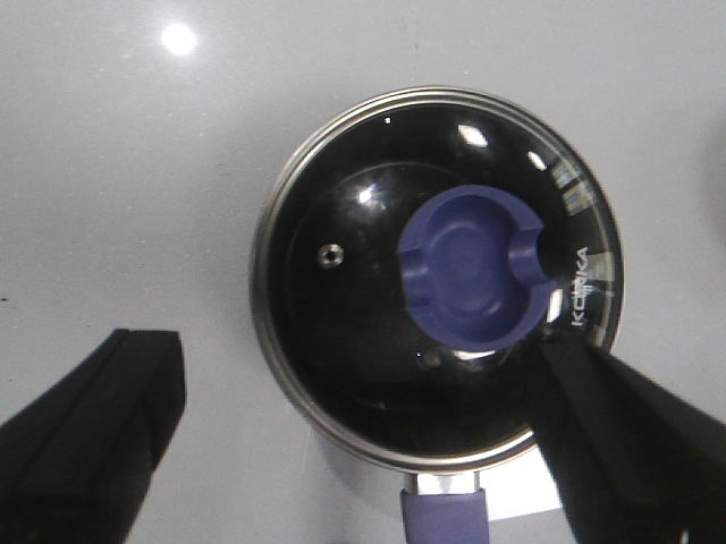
(1) Report the depth value at the point at (549, 411).
A. 210 mm
B. 45 mm
C. 21 mm
D. 97 mm
Solution: D
(2) Which is further into the scene, the point at (442, 105) or the point at (27, 151)?
A. the point at (27, 151)
B. the point at (442, 105)
Solution: A
(3) distance the point at (442, 105) and the point at (624, 202)
A. 169 mm
B. 84 mm
C. 42 mm
D. 21 mm
Solution: A
(4) What is the distance between the point at (549, 411) and the point at (27, 151), measured point to point?
A. 332 mm
B. 669 mm
Solution: A
(5) For this image, determine the depth of the point at (359, 48).
A. 352 mm
B. 85 mm
C. 173 mm
D. 719 mm
Solution: A
(6) Determine whether the point at (127, 127) is located at a distance greater than 600 mm from the camera.
A. Yes
B. No
Solution: B
(7) camera to the point at (624, 202) distance pls
A. 360 mm
B. 201 mm
Solution: A
(8) What's the distance from my viewpoint to the point at (116, 163)?
A. 329 mm
B. 200 mm
Solution: A
